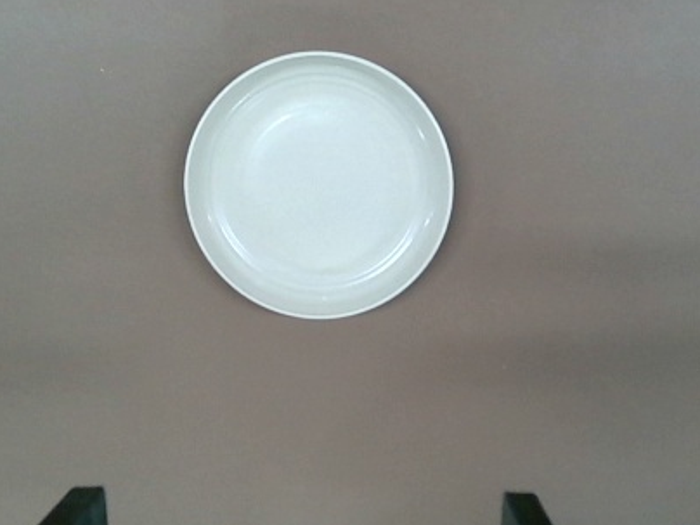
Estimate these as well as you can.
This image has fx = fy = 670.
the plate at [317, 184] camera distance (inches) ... 20.2
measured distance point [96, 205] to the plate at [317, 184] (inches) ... 6.8
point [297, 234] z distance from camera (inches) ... 20.5
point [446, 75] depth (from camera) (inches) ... 19.6
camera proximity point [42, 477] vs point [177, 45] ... point [177, 45]
